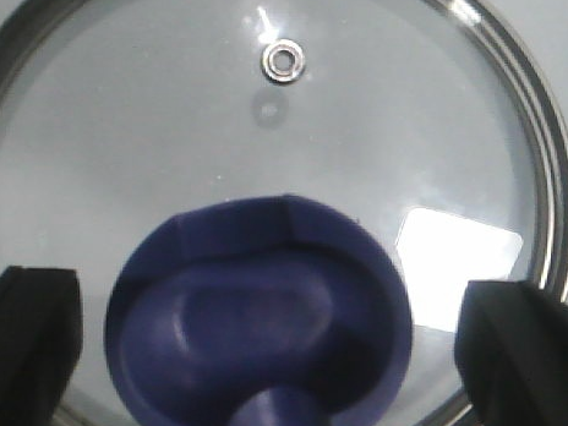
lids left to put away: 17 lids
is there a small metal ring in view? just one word yes
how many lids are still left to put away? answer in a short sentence there are 17 lids left to put away.
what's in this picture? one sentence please a close-up of a clear lid with a shiny metal rim, a dark blue knob and a small metal ring, with black gripper fingers at the left and right edges.
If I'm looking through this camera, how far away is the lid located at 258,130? Approximately 166 millimetres
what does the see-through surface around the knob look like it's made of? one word glass
